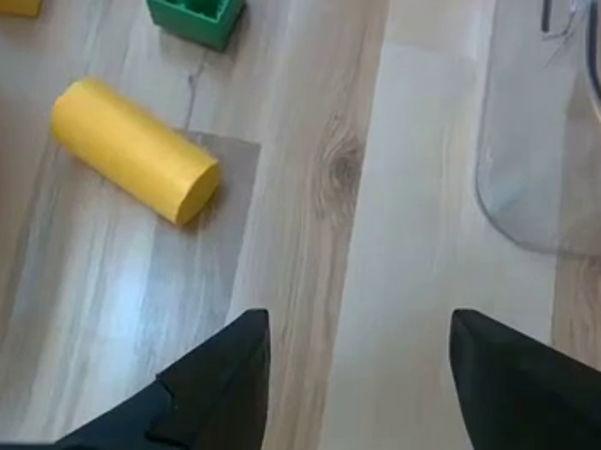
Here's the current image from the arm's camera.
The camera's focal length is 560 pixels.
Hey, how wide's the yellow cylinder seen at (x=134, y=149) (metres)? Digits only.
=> 0.030
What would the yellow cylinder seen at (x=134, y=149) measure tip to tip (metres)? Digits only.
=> 0.068
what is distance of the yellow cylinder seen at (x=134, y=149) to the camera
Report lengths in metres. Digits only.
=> 0.206
